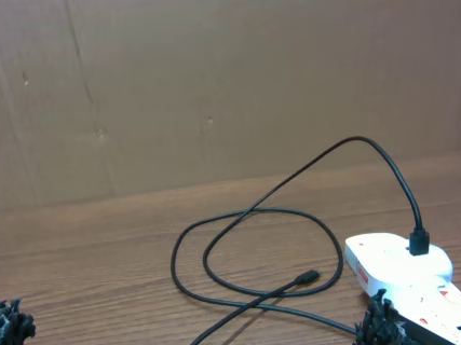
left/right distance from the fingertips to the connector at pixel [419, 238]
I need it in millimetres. 183 millimeters to the right.
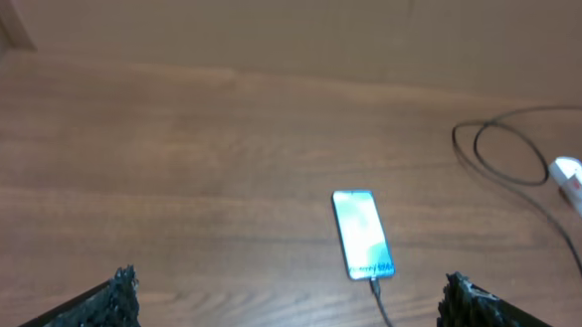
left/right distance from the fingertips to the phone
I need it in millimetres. 117 millimeters to the right.
